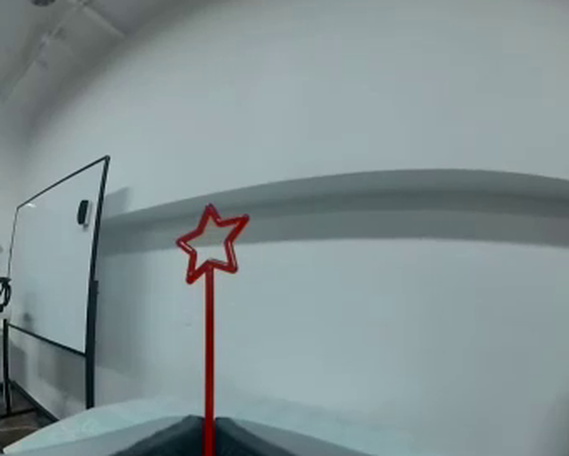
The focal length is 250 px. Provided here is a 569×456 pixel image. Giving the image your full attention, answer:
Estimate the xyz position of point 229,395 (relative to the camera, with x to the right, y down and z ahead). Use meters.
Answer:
(-0.184, 0.634, 0.810)

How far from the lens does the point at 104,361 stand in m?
1.021

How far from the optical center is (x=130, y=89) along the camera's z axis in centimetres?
133.2

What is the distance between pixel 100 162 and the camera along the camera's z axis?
3.194ft

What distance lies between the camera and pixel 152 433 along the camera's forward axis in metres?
0.067

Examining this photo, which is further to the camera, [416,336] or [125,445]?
[416,336]

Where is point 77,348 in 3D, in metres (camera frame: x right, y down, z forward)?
(-0.847, 0.472, 0.726)

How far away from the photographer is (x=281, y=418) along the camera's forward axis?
621 millimetres

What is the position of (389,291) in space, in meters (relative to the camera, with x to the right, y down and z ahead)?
(0.344, 0.189, 0.806)

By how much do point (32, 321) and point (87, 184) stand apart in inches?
33.83

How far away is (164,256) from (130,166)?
1.622 feet

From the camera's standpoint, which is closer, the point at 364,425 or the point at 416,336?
the point at 364,425

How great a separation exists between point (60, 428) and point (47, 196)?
4.477 feet

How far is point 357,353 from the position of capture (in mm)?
766

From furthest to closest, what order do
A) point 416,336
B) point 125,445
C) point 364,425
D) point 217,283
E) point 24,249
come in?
point 24,249
point 217,283
point 416,336
point 364,425
point 125,445

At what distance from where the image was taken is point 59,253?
3.009ft

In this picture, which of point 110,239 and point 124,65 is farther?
point 124,65

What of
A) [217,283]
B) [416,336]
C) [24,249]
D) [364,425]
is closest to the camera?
[364,425]

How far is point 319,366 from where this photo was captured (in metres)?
0.781

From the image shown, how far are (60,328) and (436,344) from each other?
1505 mm

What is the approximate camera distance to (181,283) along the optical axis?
1.025 meters

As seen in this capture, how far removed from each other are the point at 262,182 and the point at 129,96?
1.153 m

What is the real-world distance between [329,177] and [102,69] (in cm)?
206.1
